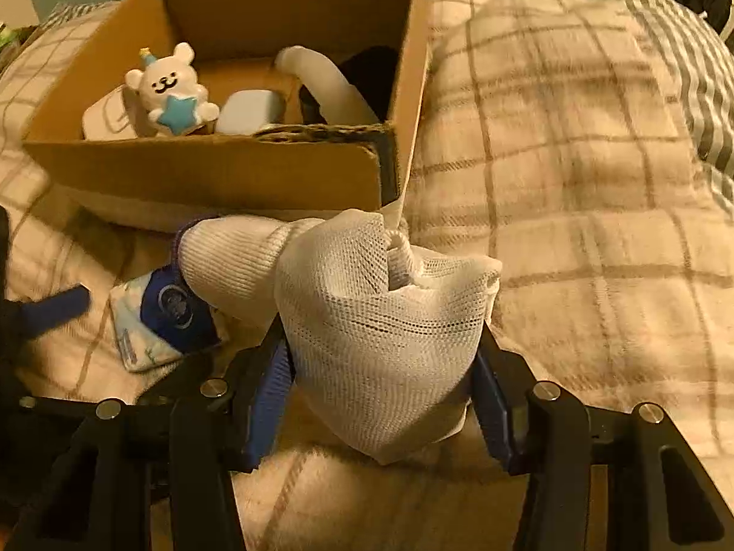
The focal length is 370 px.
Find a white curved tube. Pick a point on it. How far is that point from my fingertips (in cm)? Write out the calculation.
Where the fingertips would meet: at (384, 323), depth ≈ 12.9 cm
White curved tube: at (326, 80), depth ≈ 19.5 cm
Forward = object depth - fingertip depth = 19.5 - 12.9 = 6.6 cm
Right of the fingertips ≈ -3.1 cm
Down from the fingertips ≈ -11.4 cm
Straight-line distance = √(forward² + right² + down²) = √(6.6² + (-3.1)² + (-11.4)²) = 13.5 cm
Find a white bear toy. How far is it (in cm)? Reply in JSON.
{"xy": [169, 93], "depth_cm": 21.0}
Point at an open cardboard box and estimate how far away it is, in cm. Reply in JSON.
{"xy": [236, 172], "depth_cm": 13.5}
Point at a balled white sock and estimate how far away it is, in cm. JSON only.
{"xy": [381, 330], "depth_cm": 8.8}
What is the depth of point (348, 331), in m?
0.088
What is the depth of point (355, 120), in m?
0.188
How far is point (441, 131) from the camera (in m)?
0.236
